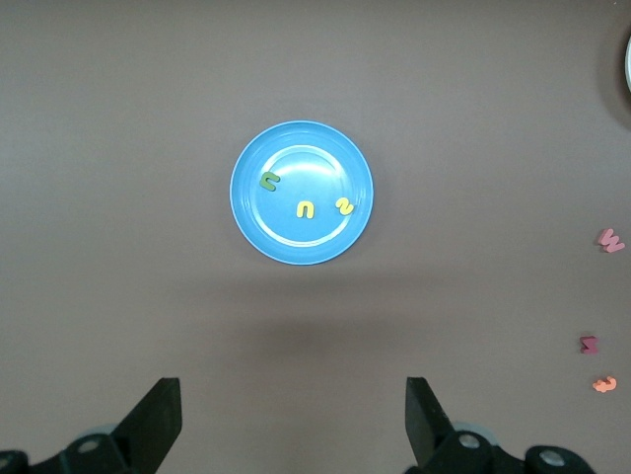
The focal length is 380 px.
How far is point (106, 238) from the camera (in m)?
0.561
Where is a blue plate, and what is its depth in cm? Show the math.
Position in the image: (301, 185)
Edges: (251, 142), (352, 243)
Apparent size = sqrt((352 - 251)**2 + (243 - 142)**2) = 143 px
Physical size ~ 19.7 cm
Depth = focal length * physical size / apparent size = 380 * 19.7 / 143 = 52.3 cm
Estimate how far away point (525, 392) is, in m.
0.581
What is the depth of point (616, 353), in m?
0.573
